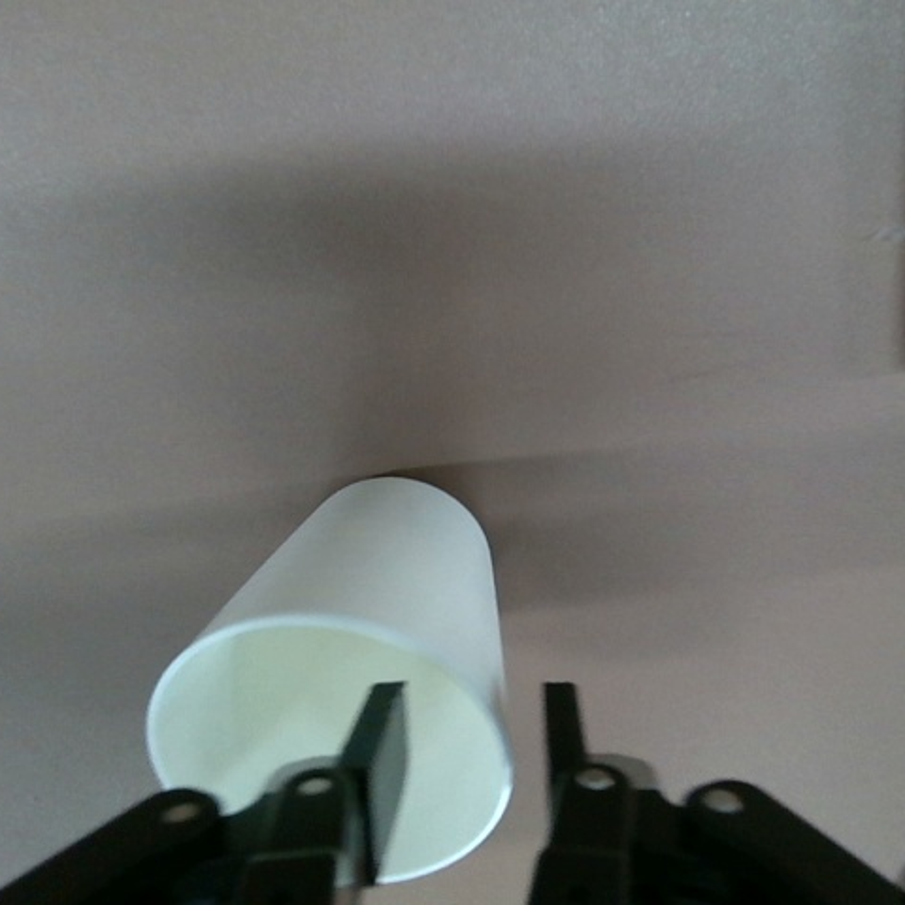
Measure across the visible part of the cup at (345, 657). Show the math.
Actual size ≈ 6.2 cm
Opposite edges: (227, 605), (506, 728)
Size in the image = √((506 - 227)² + (728 - 605)²) = 305 px
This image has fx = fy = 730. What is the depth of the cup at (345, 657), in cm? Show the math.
Depth = focal length · actual size / size in the image = 730 · 6.2 / 305 = 14.8 cm
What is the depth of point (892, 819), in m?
0.263
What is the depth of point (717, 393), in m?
0.197
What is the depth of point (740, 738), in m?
0.248
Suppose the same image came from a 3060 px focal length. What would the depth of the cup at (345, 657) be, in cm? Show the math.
Depth = focal length · actual size / size in the image = 3060 · 6.2 / 305 = 62.2 cm
